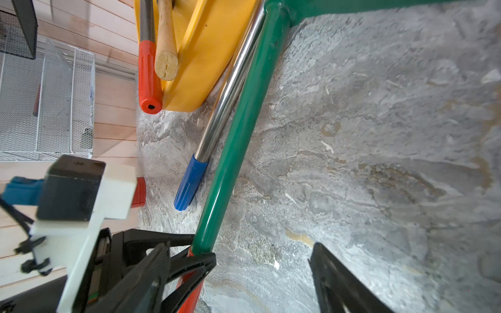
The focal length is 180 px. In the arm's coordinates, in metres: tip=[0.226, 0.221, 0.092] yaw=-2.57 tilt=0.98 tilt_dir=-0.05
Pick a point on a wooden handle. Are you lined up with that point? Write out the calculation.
Wooden handle: at (165, 40)
Going straight down, the gripper lands at: (317, 221)
Offset right in the picture ≈ -0.114 m
Offset up in the picture ≈ 0.165 m
Picture right, in the arm's axes = (cos(yaw), sin(yaw)) = (cos(-2.57), sin(-2.57)) = (-0.841, -0.541)
Picture up, in the arm's axes = (-sin(yaw), cos(yaw)) = (0.541, -0.841)
Move = offset right · picture right + offset up · picture up = -0.114 · (-0.841, -0.541) + 0.165 · (0.541, -0.841) = (0.185, -0.077) m
Goal = tip + move = (0.226, 0.221) + (0.185, -0.077) = (0.411, 0.144) m
Distance to move = √(0.185² + (-0.077)²) = 0.200 m
Lined up (within 0.02 m)? 0.200 ≥ 0.02, so no
